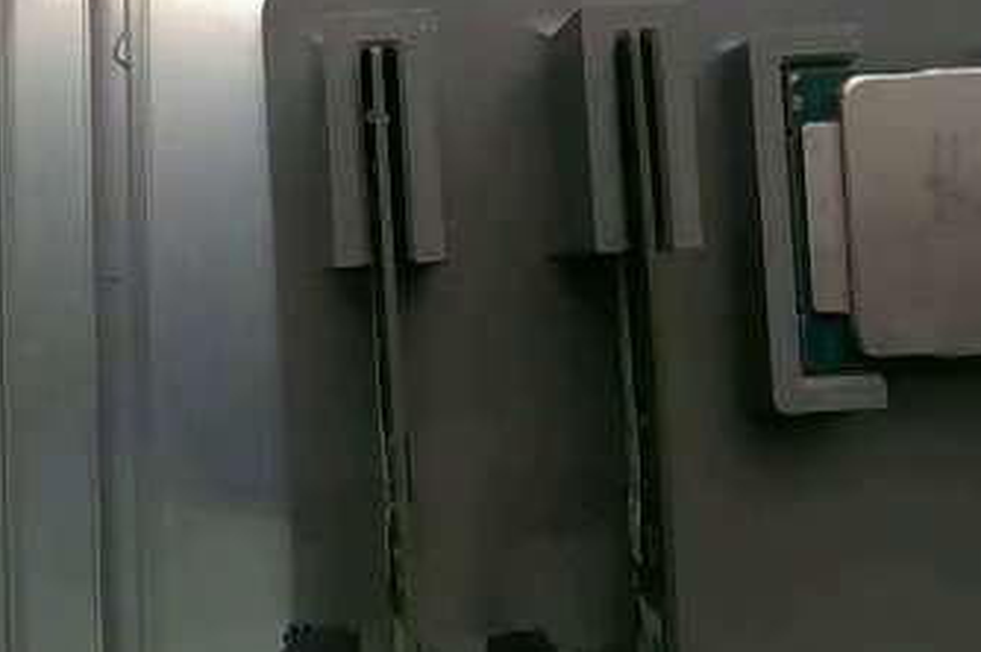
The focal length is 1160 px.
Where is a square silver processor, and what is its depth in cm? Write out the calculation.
Pixel: (967, 160)
Edge pixels: (961, 72), (976, 353)
Size in pixels = sqrt((976 - 961)^2 + (353 - 72)^2) = 281 px
Actual size: about 4.2 cm
Depth = focal length * actual size / size in pixels = 1160 * 4.2 / 281 = 17.3 cm
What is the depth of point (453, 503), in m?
0.18
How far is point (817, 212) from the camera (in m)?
0.17
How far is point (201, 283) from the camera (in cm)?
18.6
